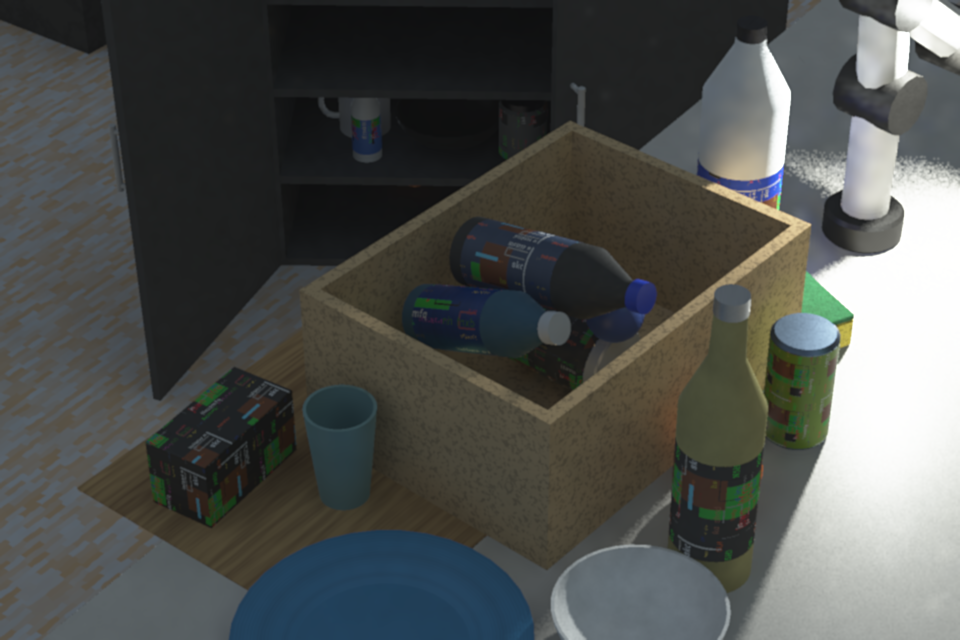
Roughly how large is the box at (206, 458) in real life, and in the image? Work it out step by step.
Physical span ≈ 16.0 cm
Endpoints: (158, 503), (284, 387)
Span in pixels = √((284 - 158)² + (503 - 387)²) = 171 px
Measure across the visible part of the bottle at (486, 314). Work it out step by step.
Physical span ≈ 6.2 cm
Endpoints: (483, 354), (489, 289)
Span in pixels = √((489 - 483)² + (354 - 289)²) = 65 px
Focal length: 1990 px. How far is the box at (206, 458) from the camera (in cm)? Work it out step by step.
Depth = focal length × physical span / span in pixels = 1990 × 16.0 / 171 = 186.2 cm
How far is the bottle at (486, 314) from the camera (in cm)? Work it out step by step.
Depth = focal length × physical span / span in pixels = 1990 × 6.2 / 65 = 189.8 cm
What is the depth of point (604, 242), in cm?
211.8
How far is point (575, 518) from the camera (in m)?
1.791
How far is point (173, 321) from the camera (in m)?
3.189
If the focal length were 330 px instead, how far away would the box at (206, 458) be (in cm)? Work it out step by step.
Depth = focal length × physical span / span in pixels = 330 × 16.0 / 171 = 30.9 cm
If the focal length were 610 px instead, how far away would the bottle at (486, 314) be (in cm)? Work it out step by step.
Depth = focal length × physical span / span in pixels = 610 × 6.2 / 65 = 58.2 cm
